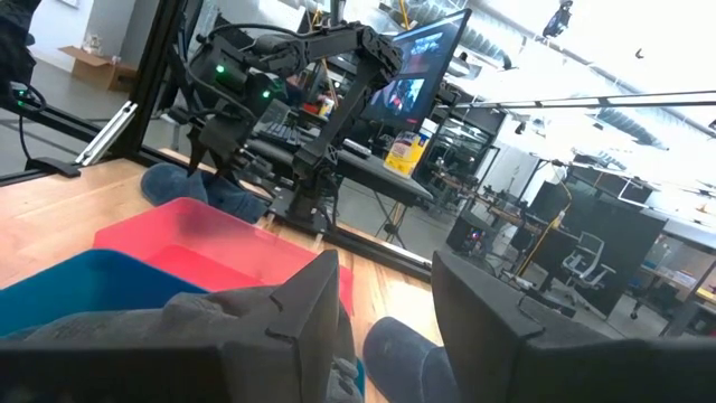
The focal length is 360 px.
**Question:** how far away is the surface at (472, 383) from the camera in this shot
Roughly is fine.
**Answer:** around 8 cm

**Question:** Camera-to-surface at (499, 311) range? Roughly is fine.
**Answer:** around 7 cm

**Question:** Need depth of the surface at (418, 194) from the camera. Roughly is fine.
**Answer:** around 116 cm

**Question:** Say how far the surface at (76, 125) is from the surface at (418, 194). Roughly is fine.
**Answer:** around 89 cm

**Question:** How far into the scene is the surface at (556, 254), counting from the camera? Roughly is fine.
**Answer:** around 377 cm

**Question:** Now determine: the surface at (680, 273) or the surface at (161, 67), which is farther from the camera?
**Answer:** the surface at (680, 273)

